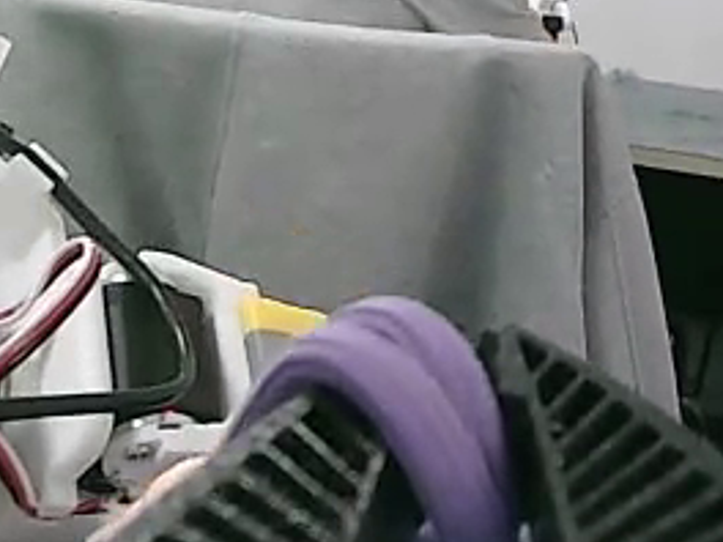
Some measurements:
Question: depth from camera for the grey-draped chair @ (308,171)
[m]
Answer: 0.863 m

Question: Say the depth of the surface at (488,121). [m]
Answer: 0.892 m

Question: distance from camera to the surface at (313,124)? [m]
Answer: 0.859 m

